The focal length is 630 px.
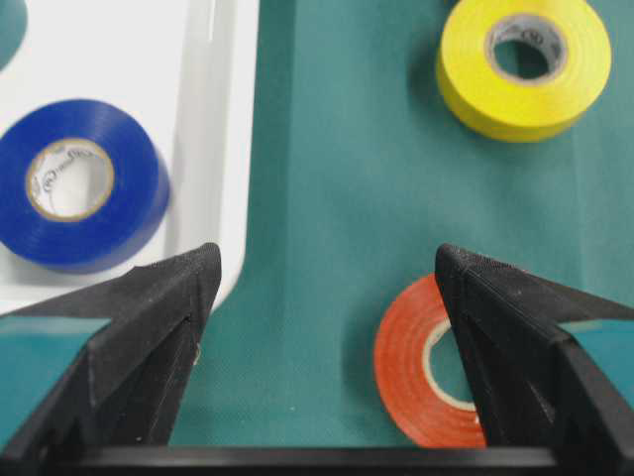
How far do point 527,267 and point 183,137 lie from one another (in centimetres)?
16.3

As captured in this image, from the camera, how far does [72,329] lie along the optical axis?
10.1cm

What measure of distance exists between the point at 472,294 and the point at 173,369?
65 millimetres

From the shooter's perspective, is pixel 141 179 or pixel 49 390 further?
pixel 141 179

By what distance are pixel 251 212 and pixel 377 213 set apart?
0.183 feet

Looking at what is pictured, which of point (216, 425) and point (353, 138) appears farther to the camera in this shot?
point (353, 138)

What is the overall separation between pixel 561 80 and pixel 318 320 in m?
0.146

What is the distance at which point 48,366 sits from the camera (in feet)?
0.301

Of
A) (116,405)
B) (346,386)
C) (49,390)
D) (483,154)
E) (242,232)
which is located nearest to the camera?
(49,390)

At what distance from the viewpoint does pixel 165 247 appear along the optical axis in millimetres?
274

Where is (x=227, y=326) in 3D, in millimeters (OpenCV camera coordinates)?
(-34, 40, 265)

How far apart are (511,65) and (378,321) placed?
13.6 centimetres

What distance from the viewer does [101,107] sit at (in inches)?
10.62

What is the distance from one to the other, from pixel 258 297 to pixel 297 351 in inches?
1.11

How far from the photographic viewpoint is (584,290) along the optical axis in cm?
26.5

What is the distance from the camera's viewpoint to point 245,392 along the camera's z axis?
10.13 inches

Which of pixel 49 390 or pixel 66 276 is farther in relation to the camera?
pixel 66 276

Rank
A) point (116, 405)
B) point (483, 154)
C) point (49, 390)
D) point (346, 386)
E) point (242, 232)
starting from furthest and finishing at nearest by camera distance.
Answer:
point (483, 154)
point (346, 386)
point (242, 232)
point (116, 405)
point (49, 390)

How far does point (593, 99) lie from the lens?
268mm

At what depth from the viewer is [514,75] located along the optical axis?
292 millimetres

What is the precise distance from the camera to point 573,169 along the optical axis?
0.280 metres

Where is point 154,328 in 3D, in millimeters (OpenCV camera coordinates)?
(-29, 19, 121)

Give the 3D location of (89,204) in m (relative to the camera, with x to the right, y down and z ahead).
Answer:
(-0.097, -0.012, 0.280)
